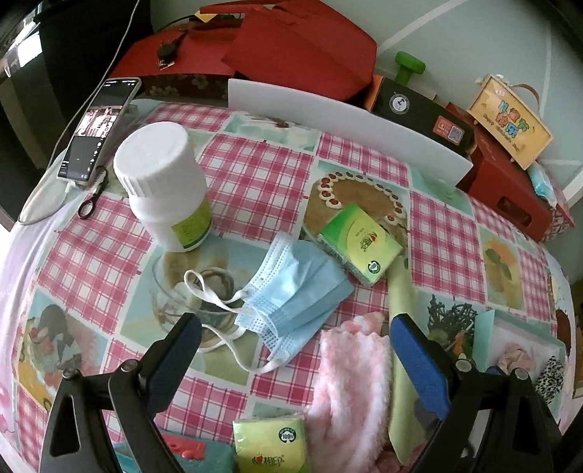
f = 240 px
How far off is the blue face mask located at (295, 293) from whoever took this picture? Give it in centimeters. Format: JSON
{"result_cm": 16.4}
Hey, which is nearer the camera, the fluffy pink cloth located at (350, 375) or the white pill bottle located at (163, 185)? Format: JSON
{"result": "white pill bottle"}
From where this photo was taken, how far away is the folded green cloth located at (400, 397)? Give it in centimeters. Format: JSON
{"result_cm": 11.9}
Estimate depth: the white board located at (346, 126). Give it in centimeters. Format: JSON
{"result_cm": 30.9}
Which has more distance from the camera: the surface at (277, 314) or the surface at (352, 251)? Format: JSON
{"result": "surface at (352, 251)"}
which is deeper the surface at (247, 273) or the surface at (412, 117)
Format: JSON
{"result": "surface at (412, 117)"}
the surface at (332, 263) or the surface at (291, 307) nearer to camera
Format: JSON
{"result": "surface at (291, 307)"}
Quick one: depth of the surface at (465, 257)? Give it in centimeters. Format: JSON
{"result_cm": 23.2}
